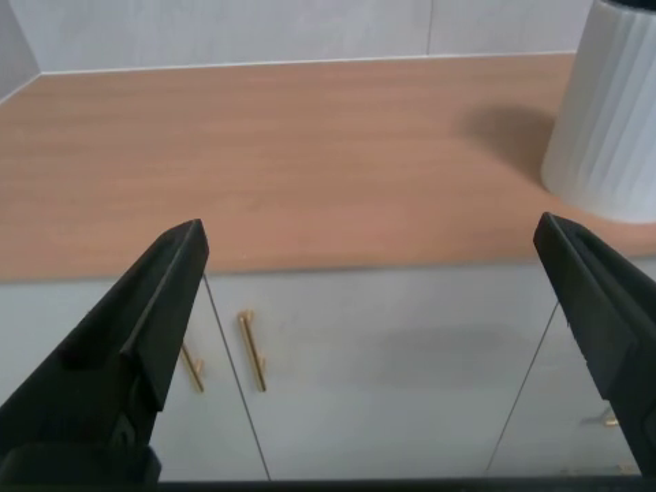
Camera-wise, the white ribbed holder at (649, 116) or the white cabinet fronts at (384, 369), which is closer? The white ribbed holder is nearer.
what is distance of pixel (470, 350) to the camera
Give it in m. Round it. Around 0.58 metres.
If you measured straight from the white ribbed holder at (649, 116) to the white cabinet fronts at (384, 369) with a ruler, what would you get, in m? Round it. It comes to 0.42 metres.
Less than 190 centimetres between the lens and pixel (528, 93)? Yep
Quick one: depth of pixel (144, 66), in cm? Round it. It's roughly 93 centimetres from the lens.
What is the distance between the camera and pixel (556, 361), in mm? Roughly 605 millimetres from the viewpoint.
